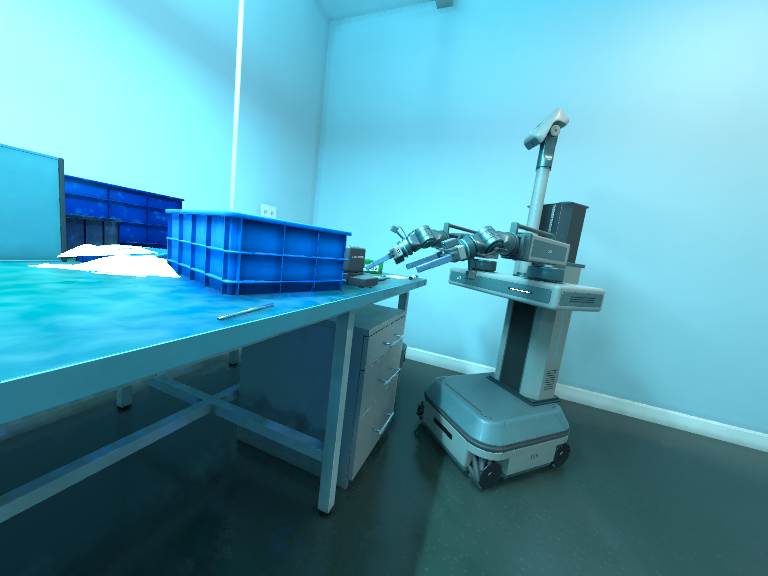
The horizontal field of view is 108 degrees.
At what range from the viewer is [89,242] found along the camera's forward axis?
30.43 inches

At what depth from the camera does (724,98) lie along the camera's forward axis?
1.541 meters

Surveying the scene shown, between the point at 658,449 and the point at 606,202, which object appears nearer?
the point at 658,449

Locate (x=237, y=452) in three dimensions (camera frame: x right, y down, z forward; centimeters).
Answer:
(-58.5, 65.7, 111.5)

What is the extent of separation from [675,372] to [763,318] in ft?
1.650

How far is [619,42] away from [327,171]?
6.959 ft

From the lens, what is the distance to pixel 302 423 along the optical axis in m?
1.053

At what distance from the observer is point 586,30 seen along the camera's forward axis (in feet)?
5.688

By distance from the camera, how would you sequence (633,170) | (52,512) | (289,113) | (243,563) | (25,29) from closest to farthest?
(243,563) < (52,512) < (25,29) < (633,170) < (289,113)

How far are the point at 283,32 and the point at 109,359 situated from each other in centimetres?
252.7

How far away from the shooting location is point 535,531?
0.935m

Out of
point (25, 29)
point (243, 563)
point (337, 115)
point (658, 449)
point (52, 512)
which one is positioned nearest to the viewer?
point (243, 563)

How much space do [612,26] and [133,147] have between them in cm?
272.1

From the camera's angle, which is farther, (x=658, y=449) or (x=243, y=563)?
(x=658, y=449)

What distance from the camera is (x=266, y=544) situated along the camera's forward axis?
796 mm

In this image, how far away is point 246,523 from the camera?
2.777ft

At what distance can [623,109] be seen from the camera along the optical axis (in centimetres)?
170.1

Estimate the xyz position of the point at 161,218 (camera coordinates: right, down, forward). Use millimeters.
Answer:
(-930, -291, 1167)

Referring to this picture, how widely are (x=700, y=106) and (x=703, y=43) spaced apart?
335 millimetres

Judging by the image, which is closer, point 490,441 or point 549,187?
point 490,441

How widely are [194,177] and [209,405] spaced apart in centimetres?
121.7

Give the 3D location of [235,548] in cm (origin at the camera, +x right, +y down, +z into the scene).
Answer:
(-41.3, 72.4, 77.6)

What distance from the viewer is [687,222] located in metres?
1.638
